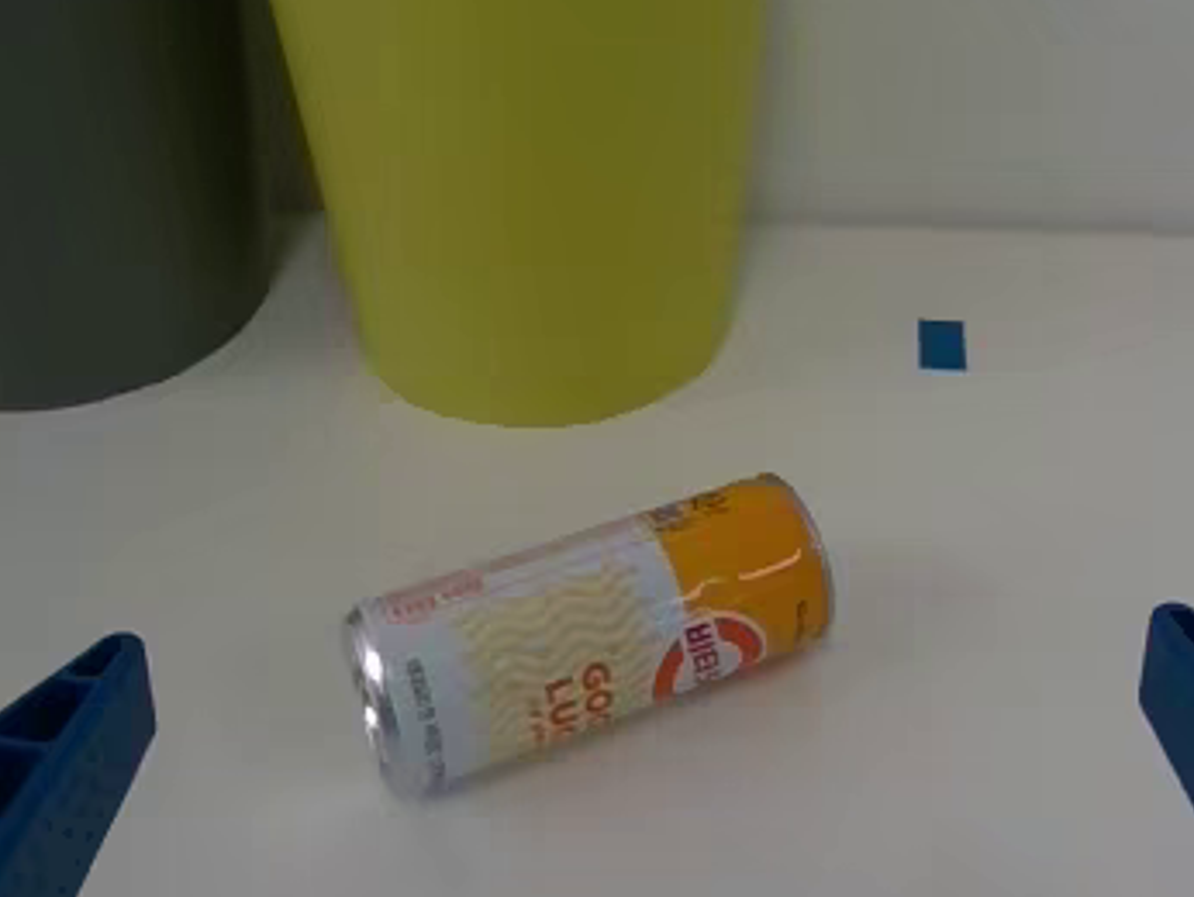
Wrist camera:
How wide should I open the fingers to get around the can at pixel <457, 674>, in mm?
About 52 millimetres
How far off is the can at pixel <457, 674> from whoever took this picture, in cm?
About 35.3 centimetres
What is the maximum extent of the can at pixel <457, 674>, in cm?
About 13.3 centimetres
